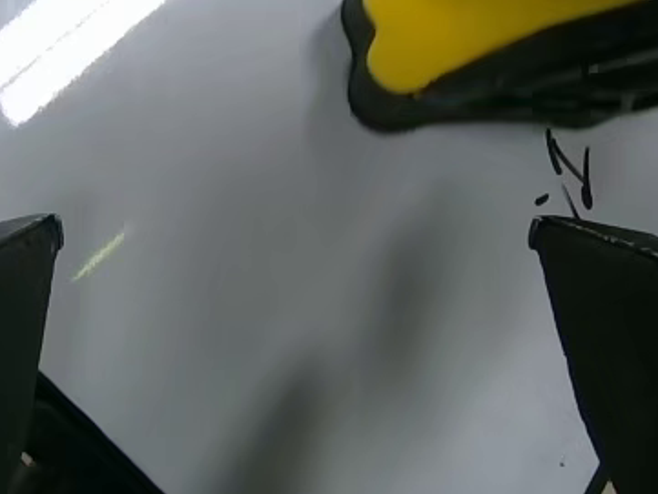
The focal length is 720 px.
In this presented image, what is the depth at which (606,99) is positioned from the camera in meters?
0.129

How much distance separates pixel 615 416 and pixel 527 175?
66mm

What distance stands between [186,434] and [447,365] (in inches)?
1.95

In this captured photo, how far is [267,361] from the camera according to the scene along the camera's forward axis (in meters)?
0.119

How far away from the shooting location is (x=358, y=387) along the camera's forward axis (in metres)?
0.127

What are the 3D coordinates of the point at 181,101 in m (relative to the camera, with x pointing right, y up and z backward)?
(-0.025, 0.025, -0.118)

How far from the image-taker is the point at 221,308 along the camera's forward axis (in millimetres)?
117

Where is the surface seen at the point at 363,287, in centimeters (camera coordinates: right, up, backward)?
(0.6, -0.7, -12.9)

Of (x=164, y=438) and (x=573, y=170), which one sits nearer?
(x=164, y=438)

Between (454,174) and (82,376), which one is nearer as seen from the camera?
(82,376)

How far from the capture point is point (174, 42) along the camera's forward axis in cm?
11.8

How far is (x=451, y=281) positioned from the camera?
0.447 feet

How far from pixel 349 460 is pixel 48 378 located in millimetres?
52

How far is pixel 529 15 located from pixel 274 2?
0.171 feet

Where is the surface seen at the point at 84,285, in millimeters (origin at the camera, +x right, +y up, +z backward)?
(-37, -6, -105)

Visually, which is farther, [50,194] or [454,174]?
[454,174]

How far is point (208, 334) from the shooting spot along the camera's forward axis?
0.115m

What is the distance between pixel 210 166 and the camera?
0.119 metres

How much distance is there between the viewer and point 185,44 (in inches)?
4.68

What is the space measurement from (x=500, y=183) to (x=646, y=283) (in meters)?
0.063

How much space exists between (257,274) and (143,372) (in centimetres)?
2.5
